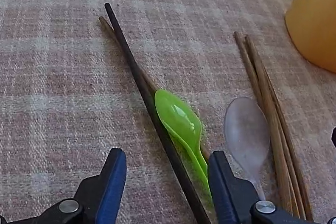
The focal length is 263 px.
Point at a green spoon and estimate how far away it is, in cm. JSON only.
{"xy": [178, 120], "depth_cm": 14.9}
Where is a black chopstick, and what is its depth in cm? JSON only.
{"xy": [139, 78], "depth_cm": 17.0}
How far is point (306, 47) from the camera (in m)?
0.24
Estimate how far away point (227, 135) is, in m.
0.17
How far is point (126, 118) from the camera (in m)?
0.15
